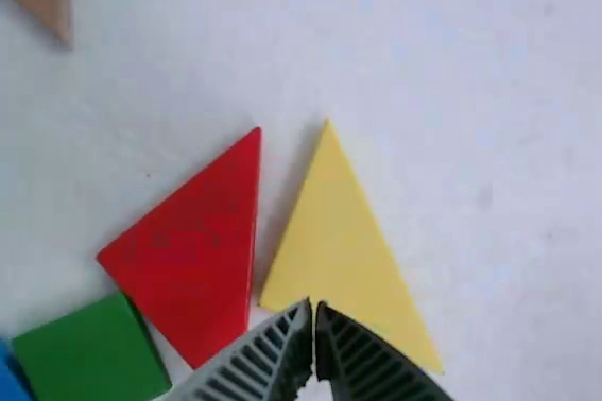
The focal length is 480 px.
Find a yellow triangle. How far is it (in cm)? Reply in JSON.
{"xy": [340, 253], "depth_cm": 15.3}
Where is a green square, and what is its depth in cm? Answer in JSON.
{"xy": [86, 364], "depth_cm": 14.0}
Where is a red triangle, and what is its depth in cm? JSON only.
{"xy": [196, 253], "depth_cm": 14.8}
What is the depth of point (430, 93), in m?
0.166
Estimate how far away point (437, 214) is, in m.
0.166
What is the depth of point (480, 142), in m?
0.168
